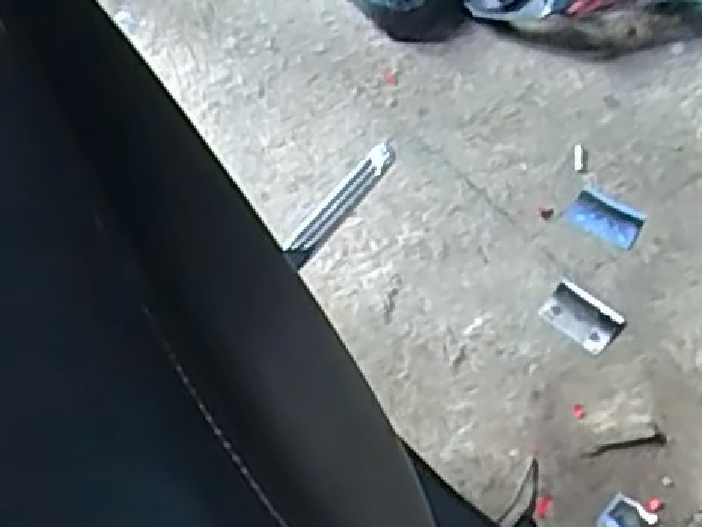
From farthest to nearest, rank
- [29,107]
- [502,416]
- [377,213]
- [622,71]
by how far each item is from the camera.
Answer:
1. [622,71]
2. [377,213]
3. [502,416]
4. [29,107]

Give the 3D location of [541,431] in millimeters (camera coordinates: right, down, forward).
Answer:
(214, 189, 1167)

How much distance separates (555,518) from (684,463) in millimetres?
167

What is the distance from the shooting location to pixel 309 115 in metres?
1.38

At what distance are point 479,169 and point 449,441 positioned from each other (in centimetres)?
37.4

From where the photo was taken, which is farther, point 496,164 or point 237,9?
point 237,9

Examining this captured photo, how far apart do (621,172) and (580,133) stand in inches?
3.18

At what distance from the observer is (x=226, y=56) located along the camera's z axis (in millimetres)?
1433

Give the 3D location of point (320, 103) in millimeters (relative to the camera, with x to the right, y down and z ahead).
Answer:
(-42, -218, 1397)

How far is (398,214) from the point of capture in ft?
4.28

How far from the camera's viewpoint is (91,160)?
50.4 centimetres

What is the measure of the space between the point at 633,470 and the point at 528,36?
2.086ft

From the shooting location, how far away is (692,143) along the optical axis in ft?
4.47

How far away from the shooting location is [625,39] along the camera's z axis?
147.1 cm

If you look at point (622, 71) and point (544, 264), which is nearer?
point (544, 264)

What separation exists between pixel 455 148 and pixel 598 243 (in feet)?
0.73

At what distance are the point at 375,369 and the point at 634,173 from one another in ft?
1.44

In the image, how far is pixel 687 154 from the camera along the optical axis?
53.36 inches

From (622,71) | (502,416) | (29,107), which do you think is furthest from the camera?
(622,71)

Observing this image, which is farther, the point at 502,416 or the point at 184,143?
the point at 502,416

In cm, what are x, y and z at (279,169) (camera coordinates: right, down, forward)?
(-9.4, -12.3, 134.6)

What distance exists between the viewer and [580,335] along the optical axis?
1223 millimetres

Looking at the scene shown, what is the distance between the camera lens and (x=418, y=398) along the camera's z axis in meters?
1.19
